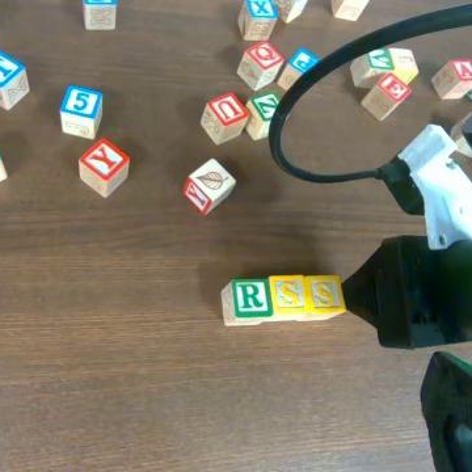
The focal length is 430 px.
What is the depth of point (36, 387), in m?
0.30
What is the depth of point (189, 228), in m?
0.37
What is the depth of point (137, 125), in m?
0.40
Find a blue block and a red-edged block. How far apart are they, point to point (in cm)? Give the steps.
Blue block: at (0, 67), depth ≈ 36.1 cm
Red-edged block: at (102, 163), depth ≈ 34.5 cm
Offset across the image ≈ 12.4 cm
Depth offset = 36.1 − 34.5 = 1.6 cm
Straight-line distance = √(offset across the image² + depth offset²) = √(12.4² + 1.6²) = 12.5 cm
